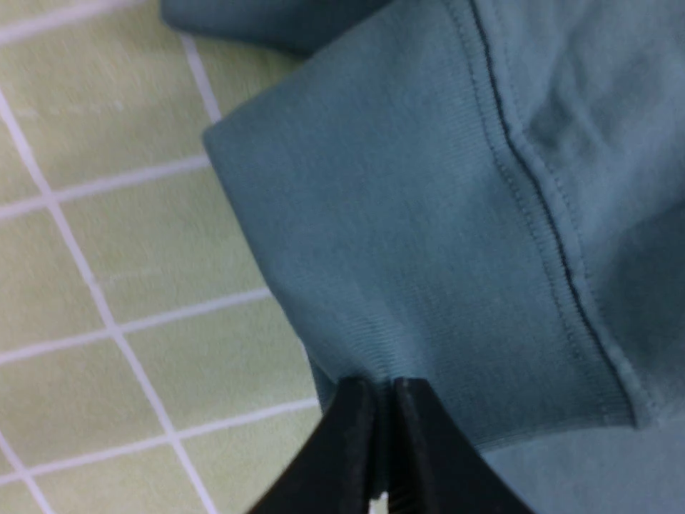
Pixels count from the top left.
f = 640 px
Query: how far away is the surface at (601, 118) from the camera in this shot
(A) 29.1 centimeters
(B) 14.8 centimeters
Result: (B) 14.8 centimeters
Query: How far back from the lens is the surface at (617, 45)?
(A) 21.0 centimeters
(B) 30.1 centimeters
(C) 14.6 centimeters
Result: (C) 14.6 centimeters
Query: For this image, is the camera closer to the surface at (398, 417) or not, when compared with the surface at (150, 323)?
(A) No
(B) Yes
Result: (B) Yes
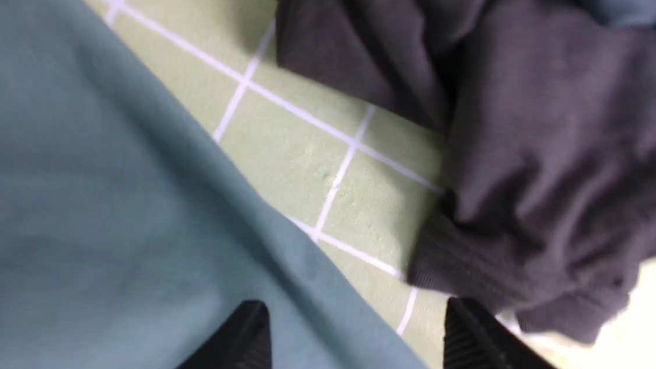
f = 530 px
Query: how far away is the surface at (539, 220) from the camera in this shot
(A) 19.3 centimeters
(B) 93.8 centimeters
(C) 32.7 centimeters
(D) 55.4 centimeters
Result: (A) 19.3 centimeters
Query: How far back from the lens is the surface at (369, 13)?
(A) 17.5 centimeters
(B) 12.4 centimeters
(C) 34.7 centimeters
(D) 24.6 centimeters
Result: (A) 17.5 centimeters
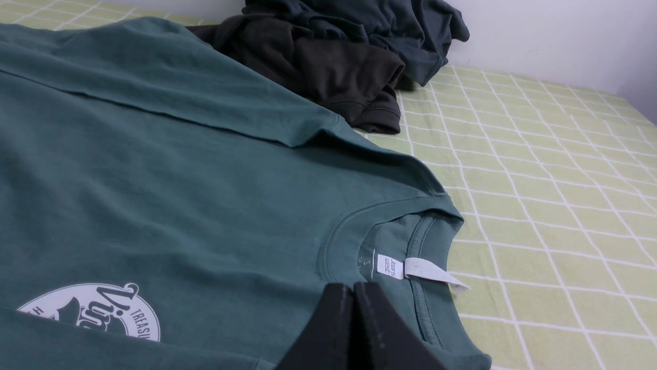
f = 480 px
Query: how far away is the surface at (1, 78) from the camera in this shot
(A) 43.8 centimeters
(B) 23.9 centimeters
(C) 80.4 centimeters
(D) 13.0 centimeters
Result: (A) 43.8 centimeters
Query: How far back from the lens is the surface at (518, 287)?
(A) 19.3 centimeters
(B) 34.8 centimeters
Result: (B) 34.8 centimeters
